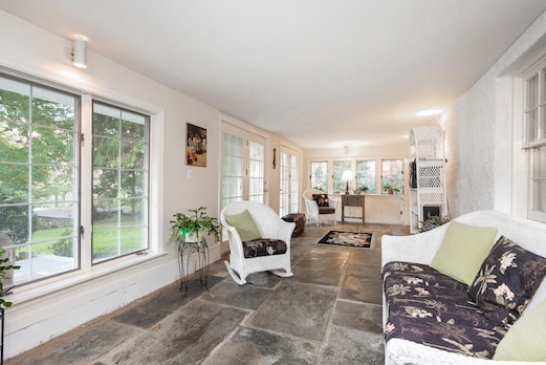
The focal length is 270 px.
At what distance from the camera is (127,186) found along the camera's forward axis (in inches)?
104

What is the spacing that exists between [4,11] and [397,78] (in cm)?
321

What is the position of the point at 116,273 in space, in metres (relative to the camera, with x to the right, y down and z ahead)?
(-1.43, 0.83, 2.38)

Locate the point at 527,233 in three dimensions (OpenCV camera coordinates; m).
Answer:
(1.45, 0.29, 1.59)

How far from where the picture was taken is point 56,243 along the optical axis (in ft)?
6.76

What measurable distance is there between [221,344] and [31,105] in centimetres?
221

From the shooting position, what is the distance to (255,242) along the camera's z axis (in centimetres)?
305

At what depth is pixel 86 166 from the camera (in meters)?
2.22

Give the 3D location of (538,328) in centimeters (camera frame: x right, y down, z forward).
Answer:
(86, 48, 90)

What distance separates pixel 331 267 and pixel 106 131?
303cm

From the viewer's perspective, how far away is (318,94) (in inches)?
131

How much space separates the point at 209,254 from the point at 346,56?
278cm

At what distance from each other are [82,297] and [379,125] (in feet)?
16.3

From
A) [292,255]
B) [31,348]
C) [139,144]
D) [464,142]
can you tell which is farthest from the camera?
[292,255]

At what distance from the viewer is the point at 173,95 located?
3065mm

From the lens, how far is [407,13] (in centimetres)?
175

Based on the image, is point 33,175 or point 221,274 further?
point 221,274

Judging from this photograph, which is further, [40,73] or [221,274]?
[221,274]

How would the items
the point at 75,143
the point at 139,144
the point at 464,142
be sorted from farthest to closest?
the point at 464,142
the point at 139,144
the point at 75,143

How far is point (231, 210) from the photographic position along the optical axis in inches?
135

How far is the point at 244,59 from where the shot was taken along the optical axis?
2.37 meters

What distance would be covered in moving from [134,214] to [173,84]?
1466mm

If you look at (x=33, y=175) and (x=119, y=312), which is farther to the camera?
(x=119, y=312)
